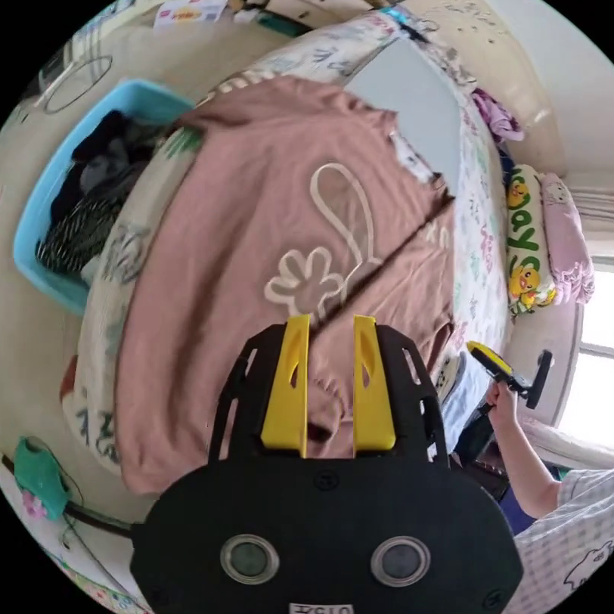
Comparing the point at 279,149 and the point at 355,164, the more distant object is the point at 355,164.
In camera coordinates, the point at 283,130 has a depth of 26.0 centimeters.
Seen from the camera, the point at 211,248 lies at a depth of 23.9 centimeters.
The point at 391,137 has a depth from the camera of 36.4 centimeters.
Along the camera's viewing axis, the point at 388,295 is 33.1 centimeters out.
